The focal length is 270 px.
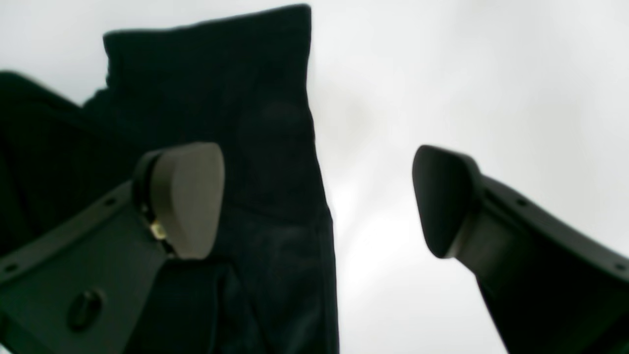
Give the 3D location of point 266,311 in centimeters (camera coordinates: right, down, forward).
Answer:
(-3.8, 10.3, 20.6)

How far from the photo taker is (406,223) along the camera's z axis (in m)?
0.195

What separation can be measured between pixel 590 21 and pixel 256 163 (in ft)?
0.769

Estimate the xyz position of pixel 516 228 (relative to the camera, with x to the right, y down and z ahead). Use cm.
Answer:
(4.6, 1.2, 6.1)

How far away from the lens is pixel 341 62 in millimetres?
198

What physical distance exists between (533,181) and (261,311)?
21.3 cm

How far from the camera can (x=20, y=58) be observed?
0.799 feet

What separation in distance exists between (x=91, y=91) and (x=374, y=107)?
214 mm

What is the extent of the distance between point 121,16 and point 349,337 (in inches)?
12.66

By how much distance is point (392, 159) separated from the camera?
19.5 cm

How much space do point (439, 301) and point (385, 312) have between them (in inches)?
1.53

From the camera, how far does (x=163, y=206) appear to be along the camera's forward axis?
2.74 inches

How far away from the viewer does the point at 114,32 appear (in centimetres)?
22.5

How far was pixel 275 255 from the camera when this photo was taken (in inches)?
7.87

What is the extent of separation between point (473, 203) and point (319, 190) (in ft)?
0.457

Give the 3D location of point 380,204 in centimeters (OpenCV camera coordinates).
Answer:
(4.7, 2.0, 19.7)

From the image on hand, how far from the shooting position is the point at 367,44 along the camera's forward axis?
19.5 cm

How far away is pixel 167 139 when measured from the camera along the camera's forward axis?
0.594 ft
